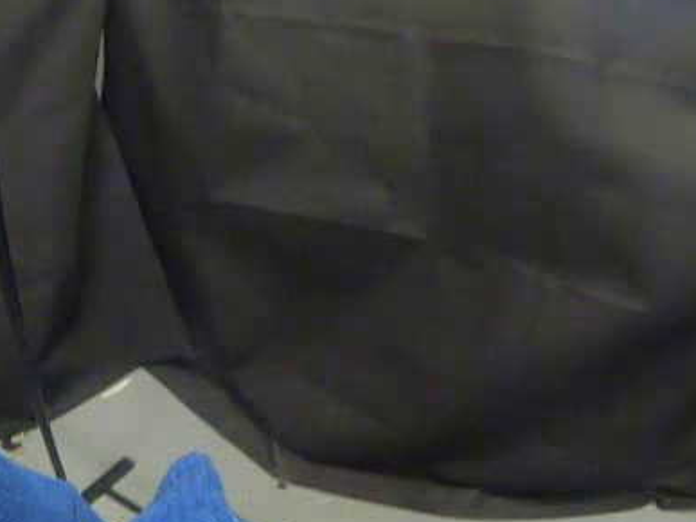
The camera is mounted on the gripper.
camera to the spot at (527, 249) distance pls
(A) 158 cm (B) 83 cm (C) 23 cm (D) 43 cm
B
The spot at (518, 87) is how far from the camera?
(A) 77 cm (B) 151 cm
A
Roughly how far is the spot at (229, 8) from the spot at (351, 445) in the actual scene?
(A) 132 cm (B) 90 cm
B
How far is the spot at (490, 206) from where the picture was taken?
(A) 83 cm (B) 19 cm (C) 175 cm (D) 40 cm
A
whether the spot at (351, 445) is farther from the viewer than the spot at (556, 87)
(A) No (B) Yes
B
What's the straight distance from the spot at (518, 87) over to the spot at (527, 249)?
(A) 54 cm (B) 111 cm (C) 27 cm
C
